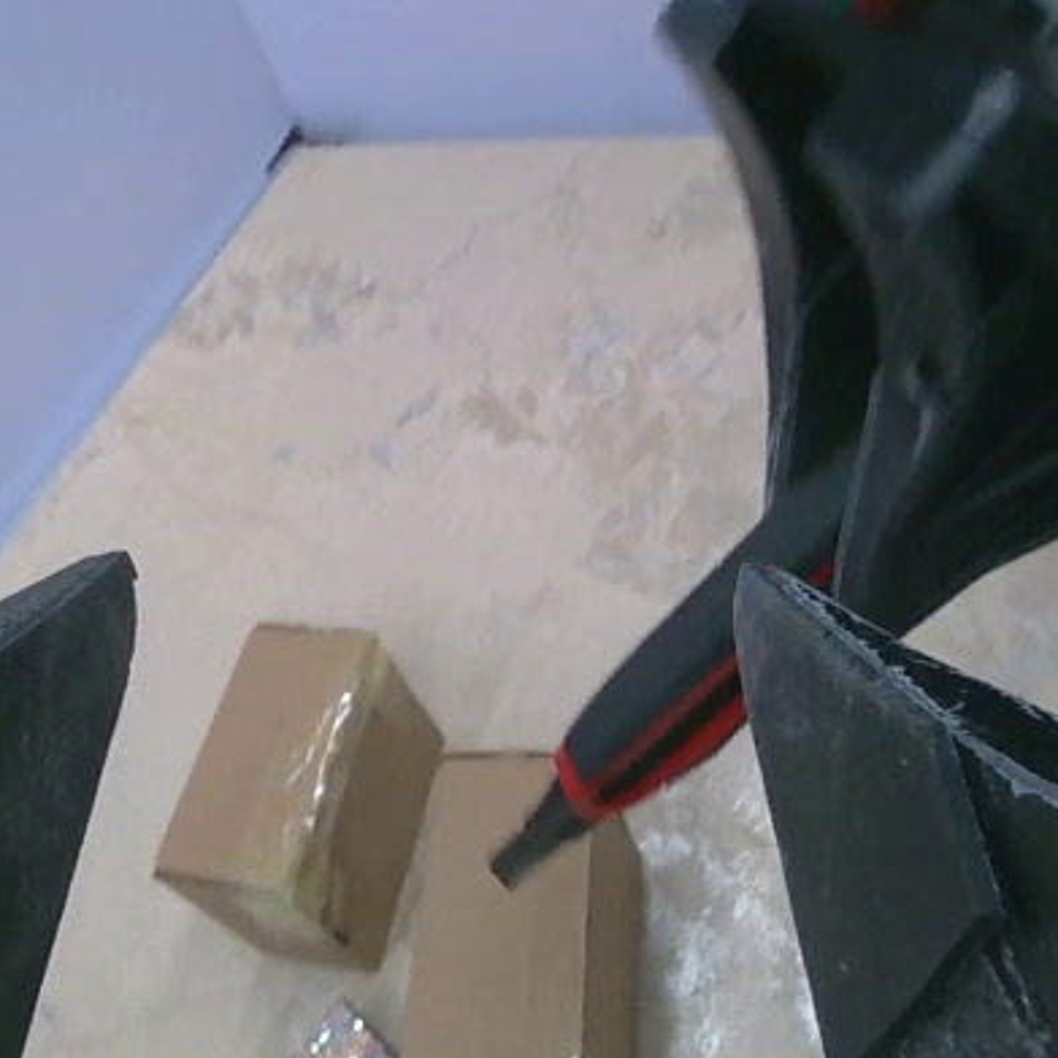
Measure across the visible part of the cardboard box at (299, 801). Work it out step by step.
Physical size ≈ 13.5 cm
Opposite edges: (259, 946), (348, 631)
Size in the image = √((348 - 259)² + (946 - 631)²) = 327 px
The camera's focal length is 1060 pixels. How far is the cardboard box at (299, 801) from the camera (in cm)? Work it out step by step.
Depth = focal length · physical size / size in the image = 1060 · 13.5 / 327 = 43.8 cm
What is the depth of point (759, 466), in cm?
57.3
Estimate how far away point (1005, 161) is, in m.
0.117
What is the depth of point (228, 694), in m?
0.448
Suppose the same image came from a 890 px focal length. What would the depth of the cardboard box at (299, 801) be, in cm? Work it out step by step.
Depth = focal length · physical size / size in the image = 890 · 13.5 / 327 = 36.7 cm
